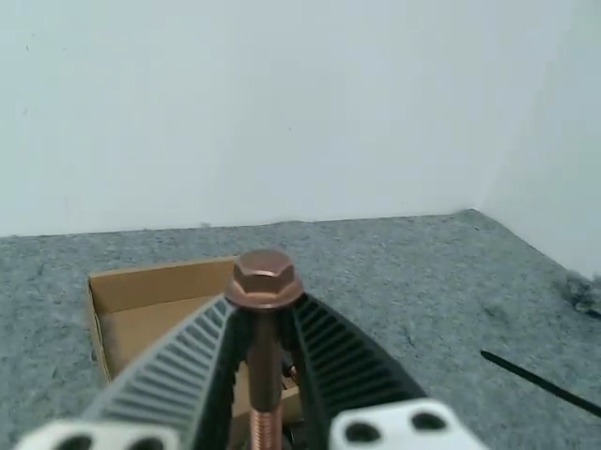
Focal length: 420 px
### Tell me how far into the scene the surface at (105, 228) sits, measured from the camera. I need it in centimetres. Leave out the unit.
47

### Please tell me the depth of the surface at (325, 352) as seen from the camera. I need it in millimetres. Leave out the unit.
97

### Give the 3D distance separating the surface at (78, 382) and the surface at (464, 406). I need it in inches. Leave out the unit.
12

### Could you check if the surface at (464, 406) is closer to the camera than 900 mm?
Yes

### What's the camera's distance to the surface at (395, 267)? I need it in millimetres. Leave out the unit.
533

